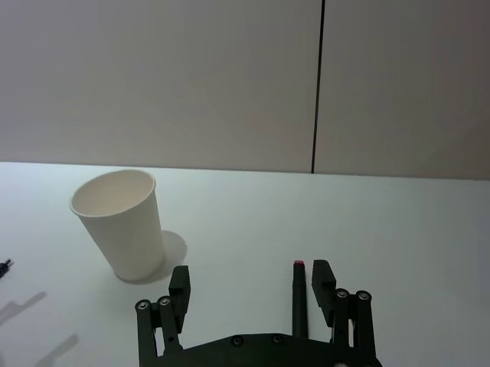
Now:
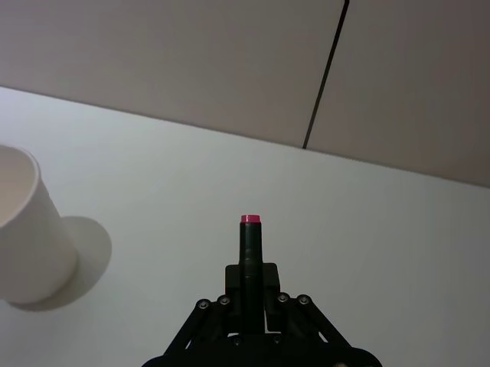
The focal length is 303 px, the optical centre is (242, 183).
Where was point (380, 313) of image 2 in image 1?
[386, 267]
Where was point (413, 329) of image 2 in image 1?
[412, 273]
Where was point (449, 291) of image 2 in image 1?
[435, 248]
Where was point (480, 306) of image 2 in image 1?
[459, 254]
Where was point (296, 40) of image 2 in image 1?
[291, 102]
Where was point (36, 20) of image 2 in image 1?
[120, 118]
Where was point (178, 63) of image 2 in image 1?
[215, 130]
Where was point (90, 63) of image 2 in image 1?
[153, 141]
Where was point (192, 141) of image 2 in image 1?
[228, 183]
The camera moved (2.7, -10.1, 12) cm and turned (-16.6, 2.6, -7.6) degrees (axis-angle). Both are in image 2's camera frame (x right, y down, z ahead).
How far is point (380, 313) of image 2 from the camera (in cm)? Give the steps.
Same point in image 1: (386, 267)
Lens distortion: small
With the camera's turn undone = (386, 267) rotated by (16.6, -2.6, 7.6) degrees = (358, 193)
Disparity in y = 193 − 313 = -120 px
Pixels from centre = 193 − 183 = 10 px
Depth = (focal length × move down − pixels from centre × move ahead) / disparity = (303 × (-10.1) − 10 × 12) / (-120) = (-3060.3 − 120) / (-120) = -3180.3 / (-120) = 26.5 cm
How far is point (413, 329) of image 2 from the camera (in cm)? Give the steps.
Same point in image 1: (412, 273)
Lens distortion: small
With the camera's turn undone = (412, 273) rotated by (16.6, -2.6, 7.6) degrees = (380, 201)
Disparity in y = 201 − 329 = -128 px
Pixels from centre = 201 − 183 = 18 px
Depth = (focal length × move down − pixels from centre × move ahead) / disparity = (303 × (-10.1) − 18 × 12) / (-128) = (-3060.3 − 216) / (-128) = -3276.3 / (-128) = 25.6 cm
